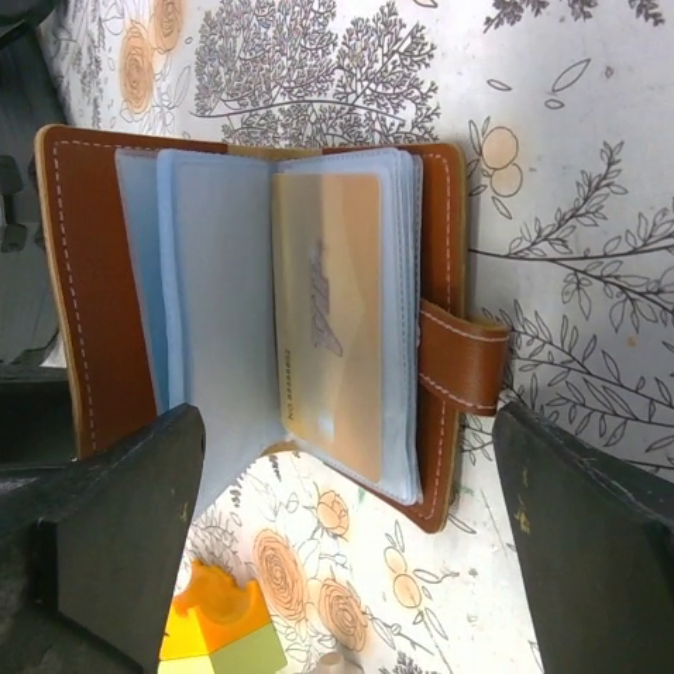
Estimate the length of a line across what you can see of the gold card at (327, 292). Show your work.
Real size ≈ 8.0 cm
Edge pixels: (325, 176), (331, 456)
Size in the image = √((331 − 325)² + (456 − 176)²) = 280 px
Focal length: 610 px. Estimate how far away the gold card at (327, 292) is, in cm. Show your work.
Depth = focal length × real size / size in the image = 610 × 8.0 / 280 = 17.4 cm
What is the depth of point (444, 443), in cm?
15.9
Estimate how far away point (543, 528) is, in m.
0.118
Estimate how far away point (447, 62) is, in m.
0.149
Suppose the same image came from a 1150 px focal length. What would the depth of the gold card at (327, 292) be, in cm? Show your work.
Depth = focal length × real size / size in the image = 1150 × 8.0 / 280 = 32.9 cm
